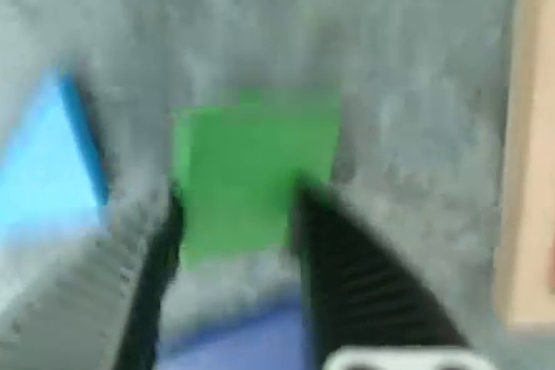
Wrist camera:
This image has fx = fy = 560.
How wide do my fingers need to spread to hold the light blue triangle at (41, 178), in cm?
The light blue triangle at (41, 178) has a width of 2.5cm.
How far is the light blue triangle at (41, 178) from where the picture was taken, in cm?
From the viewpoint of this photo, the light blue triangle at (41, 178) is 11.9cm away.
